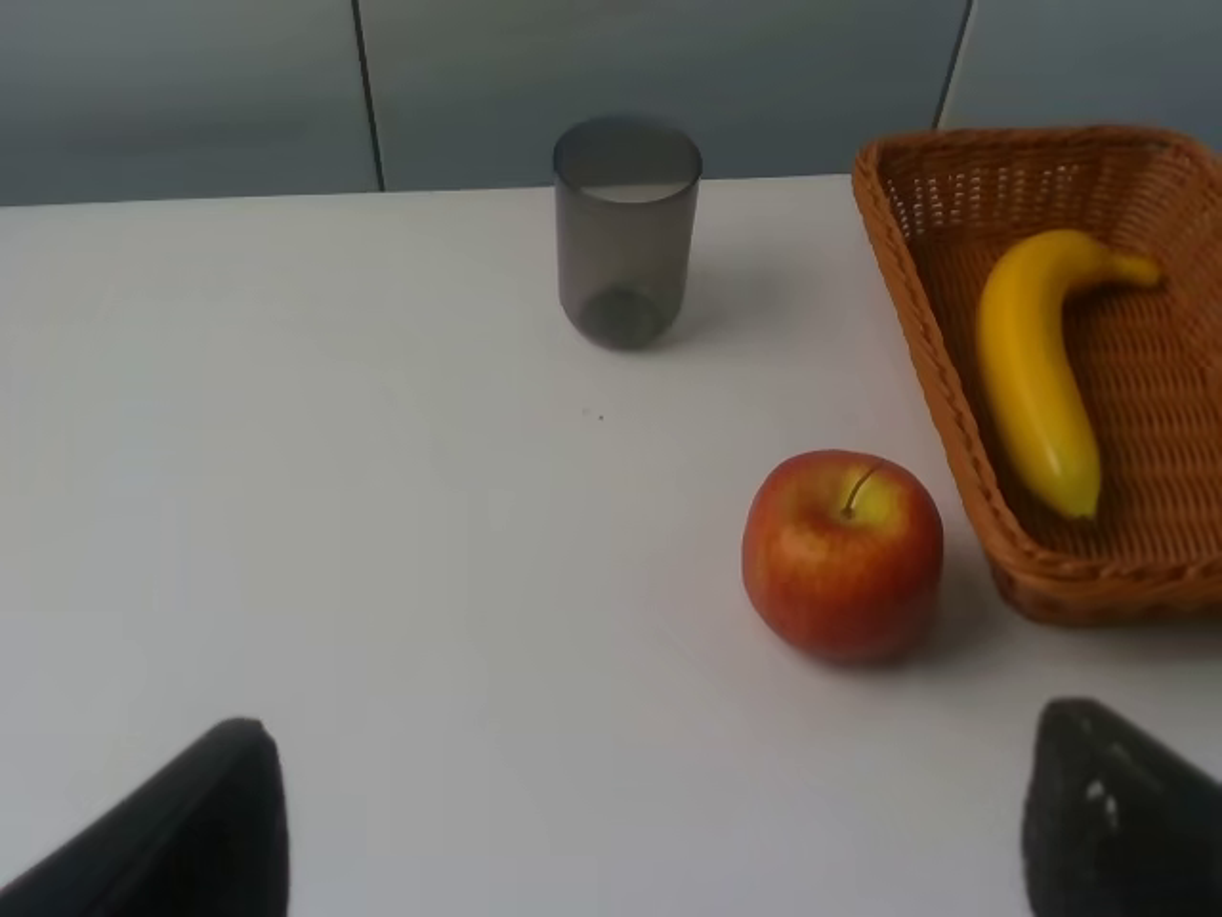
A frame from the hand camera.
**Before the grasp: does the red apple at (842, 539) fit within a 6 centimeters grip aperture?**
No.

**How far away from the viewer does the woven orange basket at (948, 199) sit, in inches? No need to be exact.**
Approx. 25 inches.

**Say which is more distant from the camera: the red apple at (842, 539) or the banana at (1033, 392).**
The banana.

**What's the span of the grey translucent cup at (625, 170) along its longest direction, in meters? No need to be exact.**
Approx. 0.11 meters.

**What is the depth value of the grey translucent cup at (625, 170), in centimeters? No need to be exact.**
Approx. 56 centimeters.

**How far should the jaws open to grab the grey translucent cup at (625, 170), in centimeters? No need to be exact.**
Approx. 6 centimeters.

